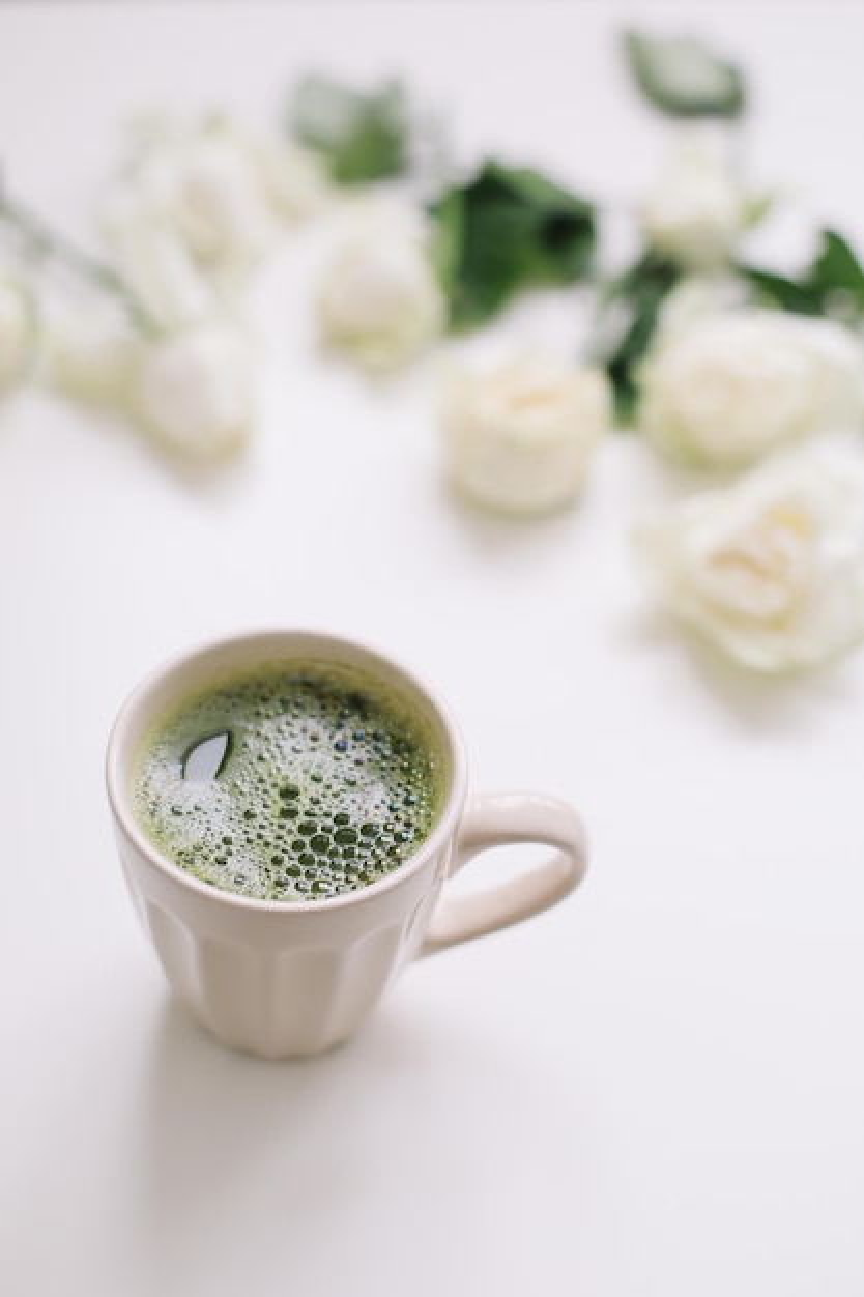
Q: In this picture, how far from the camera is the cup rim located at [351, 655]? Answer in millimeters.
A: 520 mm
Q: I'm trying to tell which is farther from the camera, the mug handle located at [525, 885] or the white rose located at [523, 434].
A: The white rose
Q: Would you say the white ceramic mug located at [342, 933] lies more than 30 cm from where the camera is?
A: Yep
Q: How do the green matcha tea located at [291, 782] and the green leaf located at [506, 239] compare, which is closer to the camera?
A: The green matcha tea
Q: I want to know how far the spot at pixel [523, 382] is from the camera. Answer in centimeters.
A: 68.5 cm
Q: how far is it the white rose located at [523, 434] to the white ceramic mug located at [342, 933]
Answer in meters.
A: 0.237 m
